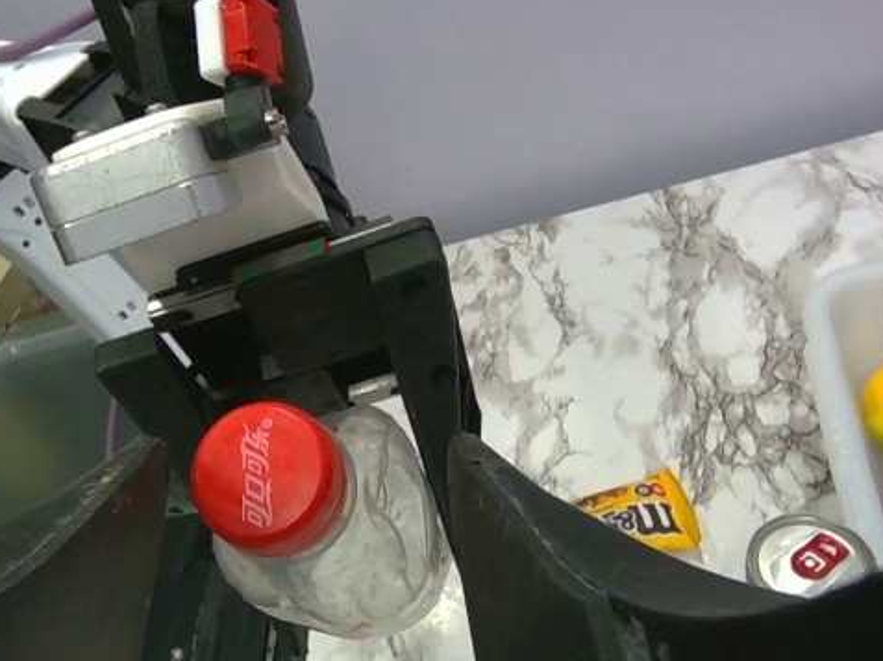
Query: In image pixel coordinates, with x growing rightward, does the silver-blue soda can at pixel (809, 556) have a smaller x value than the red cap at pixel (271, 478)?
Result: No
Query: In the picture, if the yellow candy packet at pixel (639, 510) slid a little to the right, would the sideways gap between the yellow candy packet at pixel (639, 510) and the red cap at pixel (271, 478) widen?
Result: Yes
Query: Which wording, closer to or farther from, turns 'the red cap at pixel (271, 478) is ___ the lens than the yellow candy packet at pixel (639, 510)' into an incorrect statement?
Result: Farther from
Query: If the only one of the yellow candy packet at pixel (639, 510) and the red cap at pixel (271, 478) left unmoved is the one nearest the lens, is the red cap at pixel (271, 478) left unmoved?
Result: Yes
Query: Rotate the picture so its left edge becomes the top. Is the silver-blue soda can at pixel (809, 556) now above or below the yellow candy packet at pixel (639, 510)?
Result: Below
